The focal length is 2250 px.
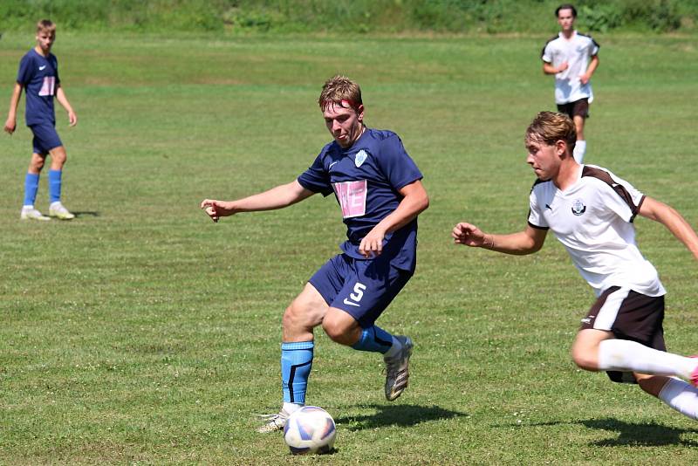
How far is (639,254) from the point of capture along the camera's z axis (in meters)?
12.6

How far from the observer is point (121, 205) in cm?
3216

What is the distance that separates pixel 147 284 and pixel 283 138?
27.3m

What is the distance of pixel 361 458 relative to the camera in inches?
478

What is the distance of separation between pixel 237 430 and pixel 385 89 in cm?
5802

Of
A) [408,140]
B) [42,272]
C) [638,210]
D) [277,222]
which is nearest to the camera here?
[638,210]

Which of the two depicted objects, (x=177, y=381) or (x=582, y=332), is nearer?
(x=582, y=332)

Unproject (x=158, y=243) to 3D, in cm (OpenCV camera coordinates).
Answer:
(-225, 12, 2664)

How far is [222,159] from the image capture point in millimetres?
42594

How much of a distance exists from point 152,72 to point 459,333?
2272 inches

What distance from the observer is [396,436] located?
13.0 meters

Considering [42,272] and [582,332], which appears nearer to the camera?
[582,332]

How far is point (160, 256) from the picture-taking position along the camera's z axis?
82.3 ft

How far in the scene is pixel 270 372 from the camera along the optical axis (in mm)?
15977

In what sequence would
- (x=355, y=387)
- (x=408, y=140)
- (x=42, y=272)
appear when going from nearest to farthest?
(x=355, y=387)
(x=42, y=272)
(x=408, y=140)

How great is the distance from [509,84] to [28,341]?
58993 mm

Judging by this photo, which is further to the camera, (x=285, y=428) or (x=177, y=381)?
(x=177, y=381)

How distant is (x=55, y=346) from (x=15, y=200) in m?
16.1

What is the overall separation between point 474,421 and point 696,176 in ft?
78.5

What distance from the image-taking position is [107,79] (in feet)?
237

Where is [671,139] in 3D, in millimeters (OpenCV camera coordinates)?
(6846, -1992, 47875)

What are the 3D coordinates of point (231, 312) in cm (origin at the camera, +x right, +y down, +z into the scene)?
(-103, 70, 1978)

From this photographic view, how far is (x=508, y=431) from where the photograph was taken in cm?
1302
